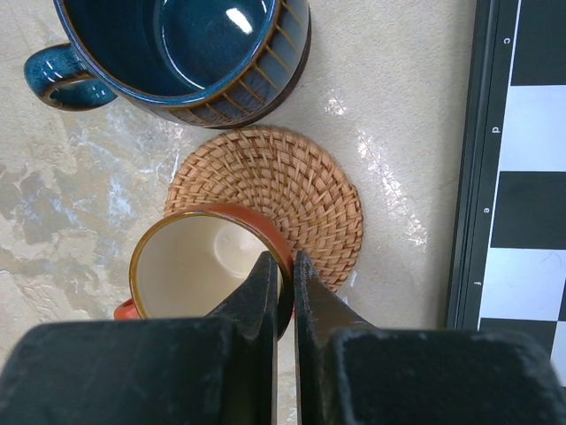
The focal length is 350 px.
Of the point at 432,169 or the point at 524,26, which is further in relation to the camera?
the point at 432,169

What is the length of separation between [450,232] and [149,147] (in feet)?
0.543

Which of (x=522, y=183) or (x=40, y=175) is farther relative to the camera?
(x=40, y=175)

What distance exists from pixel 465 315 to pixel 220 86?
0.152 metres

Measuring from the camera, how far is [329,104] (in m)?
0.172

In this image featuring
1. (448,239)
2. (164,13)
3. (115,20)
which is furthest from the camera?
(448,239)

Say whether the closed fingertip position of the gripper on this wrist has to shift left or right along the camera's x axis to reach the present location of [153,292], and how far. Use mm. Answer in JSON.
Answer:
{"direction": "left", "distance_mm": 54}

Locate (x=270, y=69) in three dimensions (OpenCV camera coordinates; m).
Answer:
(-0.007, -0.050, 0.117)

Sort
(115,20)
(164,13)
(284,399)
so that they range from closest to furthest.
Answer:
(115,20) → (164,13) → (284,399)

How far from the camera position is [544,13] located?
13.7 cm

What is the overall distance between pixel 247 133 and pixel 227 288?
7.7cm

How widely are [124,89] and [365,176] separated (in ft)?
0.380

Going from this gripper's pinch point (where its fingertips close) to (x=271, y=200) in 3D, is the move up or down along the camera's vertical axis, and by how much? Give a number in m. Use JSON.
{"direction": "up", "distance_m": 0.027}

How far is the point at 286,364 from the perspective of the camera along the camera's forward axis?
0.208 meters

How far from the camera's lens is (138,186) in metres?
0.192

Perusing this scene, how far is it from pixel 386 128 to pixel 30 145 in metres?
0.195

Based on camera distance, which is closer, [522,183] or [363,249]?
[522,183]

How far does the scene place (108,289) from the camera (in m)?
0.208

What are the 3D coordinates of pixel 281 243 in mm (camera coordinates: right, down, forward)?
(-3, 10, 138)

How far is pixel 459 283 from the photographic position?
0.165 m

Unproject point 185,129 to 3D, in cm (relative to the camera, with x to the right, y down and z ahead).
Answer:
(-5.5, -4.6, 18.3)

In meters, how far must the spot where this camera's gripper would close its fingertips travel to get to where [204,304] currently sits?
0.044

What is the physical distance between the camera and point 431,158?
17.3 centimetres

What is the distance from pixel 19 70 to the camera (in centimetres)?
18.4

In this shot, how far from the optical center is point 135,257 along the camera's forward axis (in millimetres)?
131

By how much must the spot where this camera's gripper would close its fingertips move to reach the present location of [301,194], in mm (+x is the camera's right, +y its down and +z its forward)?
(7, -30, 28)

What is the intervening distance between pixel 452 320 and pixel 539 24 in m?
0.133
